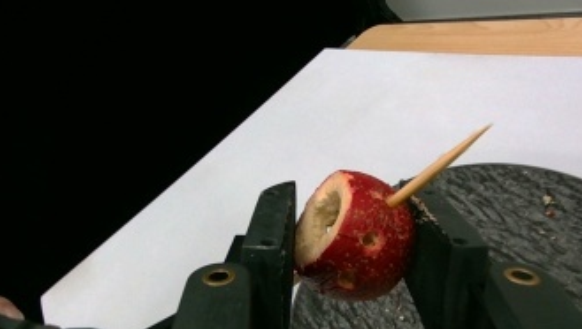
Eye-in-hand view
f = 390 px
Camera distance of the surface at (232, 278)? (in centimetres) Estimated at 6.4 centimetres.
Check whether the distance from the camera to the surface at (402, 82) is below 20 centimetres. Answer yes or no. No.
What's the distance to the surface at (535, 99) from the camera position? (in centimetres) Close to 30.2 centimetres.
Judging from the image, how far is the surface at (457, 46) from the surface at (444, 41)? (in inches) My estimate is 1.0 inches.
